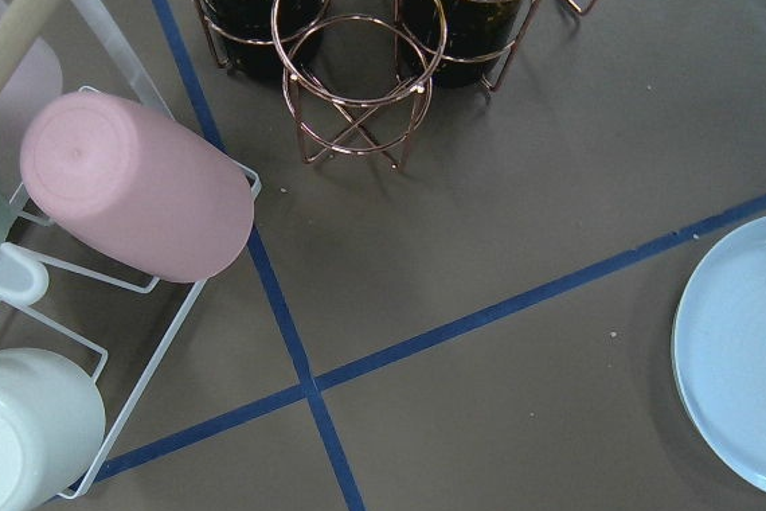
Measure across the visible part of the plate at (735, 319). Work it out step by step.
Actual span ≈ 15.5 cm
Edge pixels: (734, 230), (734, 469)
Span in pixels = 469 - 230 = 239 px
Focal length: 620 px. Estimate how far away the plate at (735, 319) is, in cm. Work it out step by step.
Depth = focal length · actual span / span in pixels = 620 · 15.5 / 239 = 40.2 cm
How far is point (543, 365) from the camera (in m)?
0.41
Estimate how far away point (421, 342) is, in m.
0.41
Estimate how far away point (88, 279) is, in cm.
40.2
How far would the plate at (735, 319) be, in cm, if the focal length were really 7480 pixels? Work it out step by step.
Depth = focal length · actual span / span in pixels = 7480 · 15.5 / 239 = 485.1 cm
